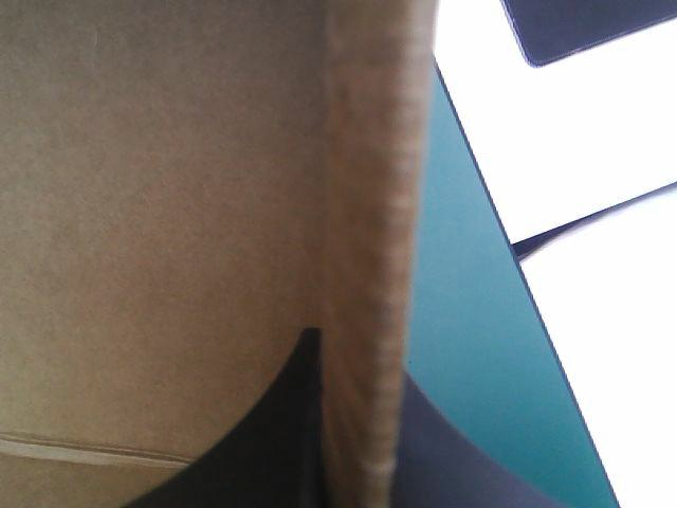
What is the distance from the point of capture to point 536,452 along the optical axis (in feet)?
0.95

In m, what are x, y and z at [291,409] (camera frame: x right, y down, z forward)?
(-0.007, 0.029, 0.084)

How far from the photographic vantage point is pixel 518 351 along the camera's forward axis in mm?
291

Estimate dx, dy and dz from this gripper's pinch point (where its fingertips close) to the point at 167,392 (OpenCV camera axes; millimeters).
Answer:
(-65, 29, 76)

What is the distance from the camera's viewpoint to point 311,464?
0.229 ft

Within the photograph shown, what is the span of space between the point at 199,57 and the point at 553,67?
0.722 feet

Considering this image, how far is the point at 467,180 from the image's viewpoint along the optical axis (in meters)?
0.29

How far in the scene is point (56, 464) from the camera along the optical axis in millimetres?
203

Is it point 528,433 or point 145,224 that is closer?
point 145,224

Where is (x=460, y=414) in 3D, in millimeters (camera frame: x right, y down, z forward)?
(67, 101, 286)

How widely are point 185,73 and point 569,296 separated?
0.24m

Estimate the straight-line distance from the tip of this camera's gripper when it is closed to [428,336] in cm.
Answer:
17.3

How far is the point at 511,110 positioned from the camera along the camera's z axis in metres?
0.30

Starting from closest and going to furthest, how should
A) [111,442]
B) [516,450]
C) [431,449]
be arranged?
[431,449] → [111,442] → [516,450]

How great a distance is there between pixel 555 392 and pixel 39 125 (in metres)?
0.28

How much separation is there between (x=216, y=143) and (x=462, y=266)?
0.540ft

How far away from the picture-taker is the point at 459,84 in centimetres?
30.1

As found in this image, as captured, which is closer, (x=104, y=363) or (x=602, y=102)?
(x=104, y=363)

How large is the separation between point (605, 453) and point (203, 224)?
26.0 centimetres

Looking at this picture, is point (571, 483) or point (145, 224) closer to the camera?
point (145, 224)

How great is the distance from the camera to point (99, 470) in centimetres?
20.2

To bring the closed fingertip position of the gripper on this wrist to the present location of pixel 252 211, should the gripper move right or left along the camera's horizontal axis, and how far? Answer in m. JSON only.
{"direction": "left", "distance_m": 0.031}

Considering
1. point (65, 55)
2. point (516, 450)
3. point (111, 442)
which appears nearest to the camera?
point (65, 55)

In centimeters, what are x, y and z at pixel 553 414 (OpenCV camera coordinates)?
(12.0, 10.2, 29.1)

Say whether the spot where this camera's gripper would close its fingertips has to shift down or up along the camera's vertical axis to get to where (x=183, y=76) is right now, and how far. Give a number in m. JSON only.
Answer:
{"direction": "up", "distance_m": 0.083}

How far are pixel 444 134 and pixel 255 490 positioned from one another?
25.7 cm

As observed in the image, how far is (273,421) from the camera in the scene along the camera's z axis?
80mm
